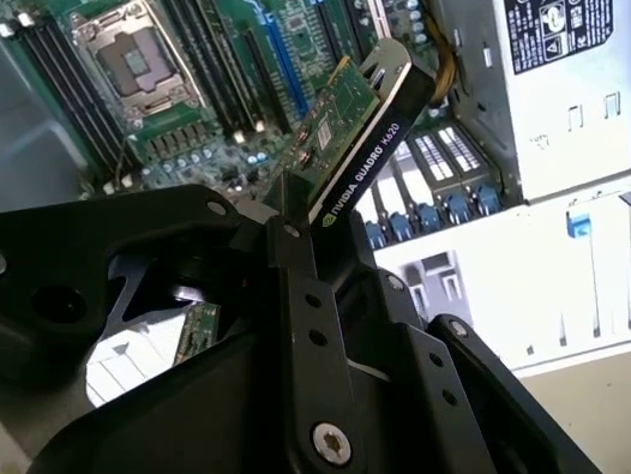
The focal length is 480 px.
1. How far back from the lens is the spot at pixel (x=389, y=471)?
0.073 metres
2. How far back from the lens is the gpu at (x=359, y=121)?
0.136 metres
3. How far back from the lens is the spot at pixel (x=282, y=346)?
0.078 metres
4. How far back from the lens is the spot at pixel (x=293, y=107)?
0.407 metres
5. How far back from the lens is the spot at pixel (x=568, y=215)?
0.310 metres
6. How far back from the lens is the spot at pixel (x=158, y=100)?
0.398 metres
